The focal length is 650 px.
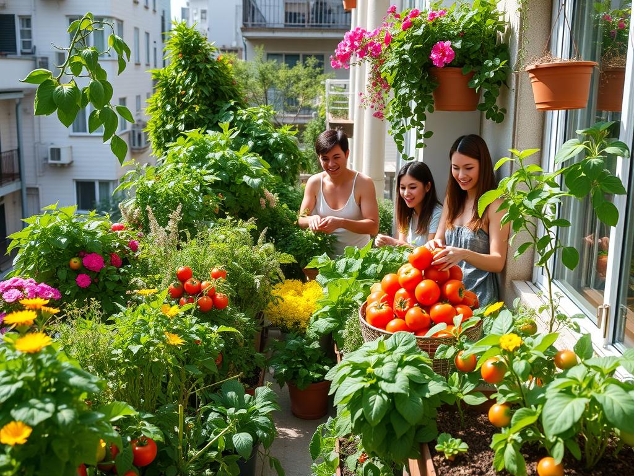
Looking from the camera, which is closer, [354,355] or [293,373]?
[354,355]

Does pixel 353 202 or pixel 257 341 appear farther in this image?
pixel 353 202

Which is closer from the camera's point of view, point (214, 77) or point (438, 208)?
point (438, 208)

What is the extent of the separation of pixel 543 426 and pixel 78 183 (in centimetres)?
2298

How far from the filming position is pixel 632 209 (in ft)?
7.07

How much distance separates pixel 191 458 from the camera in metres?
2.18

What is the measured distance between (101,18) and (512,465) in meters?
21.5

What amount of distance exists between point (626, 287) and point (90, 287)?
91.9 inches

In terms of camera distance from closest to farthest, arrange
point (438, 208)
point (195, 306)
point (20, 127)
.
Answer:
point (195, 306)
point (438, 208)
point (20, 127)

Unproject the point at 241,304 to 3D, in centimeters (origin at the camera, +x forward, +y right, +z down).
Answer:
(340, -40, 35)

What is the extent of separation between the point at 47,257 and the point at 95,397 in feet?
4.44

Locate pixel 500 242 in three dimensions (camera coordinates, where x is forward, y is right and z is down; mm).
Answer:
(3074, 871, 22)

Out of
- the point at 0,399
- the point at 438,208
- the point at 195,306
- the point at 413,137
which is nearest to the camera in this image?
the point at 0,399

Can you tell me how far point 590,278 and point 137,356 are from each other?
1.73 m

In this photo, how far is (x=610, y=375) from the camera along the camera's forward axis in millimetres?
1586

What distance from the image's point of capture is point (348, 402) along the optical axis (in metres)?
1.83

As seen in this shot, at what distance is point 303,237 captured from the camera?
15.2ft

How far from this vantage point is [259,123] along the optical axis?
587 cm

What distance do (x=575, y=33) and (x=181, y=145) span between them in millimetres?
2975

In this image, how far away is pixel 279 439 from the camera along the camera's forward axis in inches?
122

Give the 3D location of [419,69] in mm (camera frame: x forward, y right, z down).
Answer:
(3459, 547, -900)

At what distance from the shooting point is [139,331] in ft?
7.16

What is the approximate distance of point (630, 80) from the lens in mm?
2129
